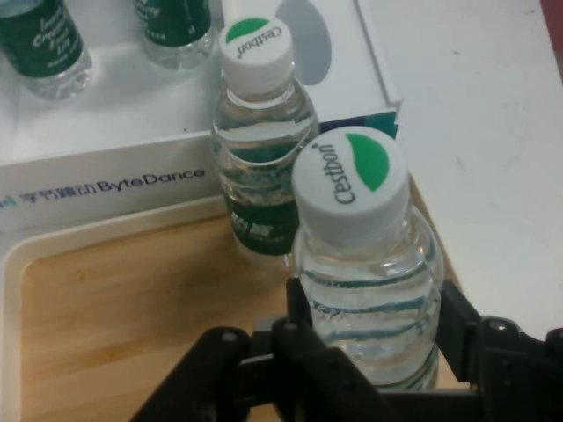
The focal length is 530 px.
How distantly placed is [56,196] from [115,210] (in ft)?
0.142

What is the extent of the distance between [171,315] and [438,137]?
10.08 inches

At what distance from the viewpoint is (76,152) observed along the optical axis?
34.8cm

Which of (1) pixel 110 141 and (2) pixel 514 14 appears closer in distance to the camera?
(1) pixel 110 141

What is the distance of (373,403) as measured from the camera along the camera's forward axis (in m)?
0.094

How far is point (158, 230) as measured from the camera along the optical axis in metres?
0.400

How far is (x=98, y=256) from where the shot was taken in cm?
39.1

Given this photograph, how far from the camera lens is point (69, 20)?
0.422 m

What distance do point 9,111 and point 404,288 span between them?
401 millimetres

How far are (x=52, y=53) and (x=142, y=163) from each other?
13.1 centimetres

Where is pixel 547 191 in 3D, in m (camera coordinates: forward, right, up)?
(0.413, 0.204, 0.015)

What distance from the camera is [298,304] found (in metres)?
0.155

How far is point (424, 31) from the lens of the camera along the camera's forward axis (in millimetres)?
504

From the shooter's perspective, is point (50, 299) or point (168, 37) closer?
point (50, 299)

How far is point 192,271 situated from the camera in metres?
0.383

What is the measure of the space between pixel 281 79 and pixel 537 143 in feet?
0.944

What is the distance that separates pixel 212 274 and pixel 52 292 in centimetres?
11.3

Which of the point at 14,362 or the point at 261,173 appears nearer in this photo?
the point at 261,173

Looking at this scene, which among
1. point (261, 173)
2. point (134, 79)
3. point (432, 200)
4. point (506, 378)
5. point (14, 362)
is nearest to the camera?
point (506, 378)

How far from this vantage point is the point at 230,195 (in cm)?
29.7

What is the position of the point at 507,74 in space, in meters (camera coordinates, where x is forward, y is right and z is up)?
(0.474, 0.198, 0.120)

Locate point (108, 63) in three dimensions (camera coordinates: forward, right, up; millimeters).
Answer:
(481, -156, 132)

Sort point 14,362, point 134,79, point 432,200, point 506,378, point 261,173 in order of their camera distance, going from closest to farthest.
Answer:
point 506,378 → point 261,173 → point 14,362 → point 432,200 → point 134,79
